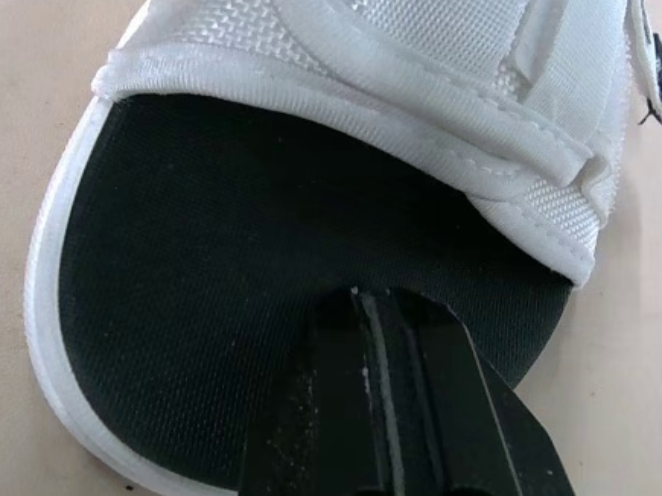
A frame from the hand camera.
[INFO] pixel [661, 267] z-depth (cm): 18.0
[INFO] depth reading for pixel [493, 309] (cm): 10.9
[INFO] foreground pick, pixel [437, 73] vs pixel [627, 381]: pixel [437, 73]
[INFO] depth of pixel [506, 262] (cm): 11.0
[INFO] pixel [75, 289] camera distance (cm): 8.3
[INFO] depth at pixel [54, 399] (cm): 8.5
